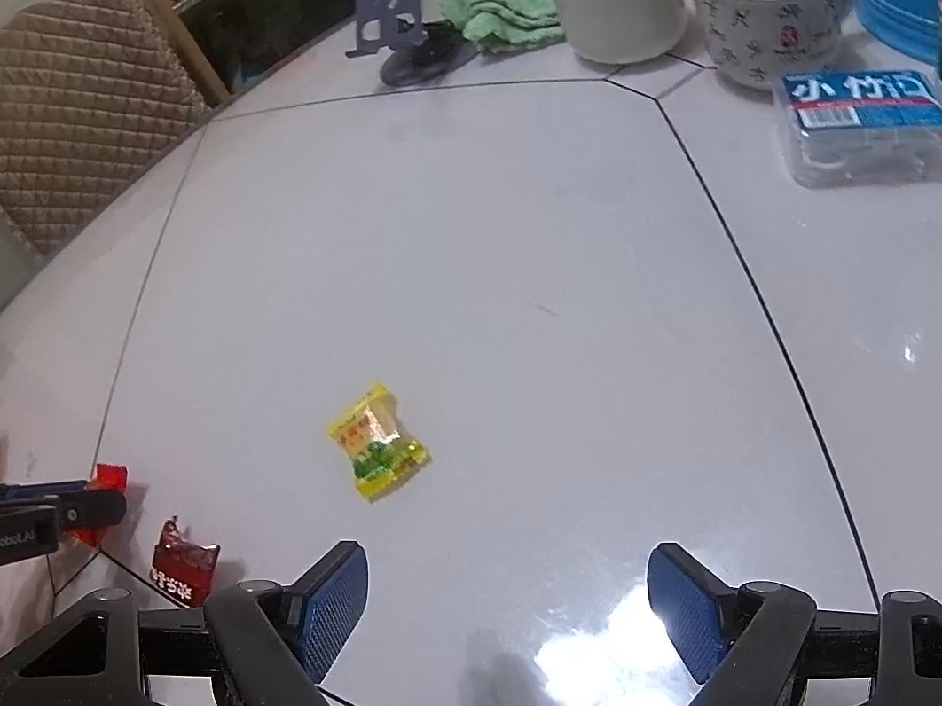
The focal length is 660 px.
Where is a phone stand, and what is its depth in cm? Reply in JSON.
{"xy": [391, 3], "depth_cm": 41.3}
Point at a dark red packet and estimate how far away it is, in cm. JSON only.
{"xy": [181, 568], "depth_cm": 26.0}
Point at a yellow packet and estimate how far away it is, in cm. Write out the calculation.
Location: (377, 441)
Edge pixels: (348, 458), (404, 424)
Size in pixels = √((404 − 348)² + (458 − 424)²) = 66 px
Real size ≈ 2.7 cm
Distance = focal length × real size / size in pixels = 660 × 2.7 / 66 = 27.0 cm
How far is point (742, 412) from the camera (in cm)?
23.8
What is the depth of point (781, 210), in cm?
28.4
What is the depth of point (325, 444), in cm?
29.3
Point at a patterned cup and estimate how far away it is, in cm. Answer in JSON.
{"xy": [767, 11], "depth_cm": 26.9}
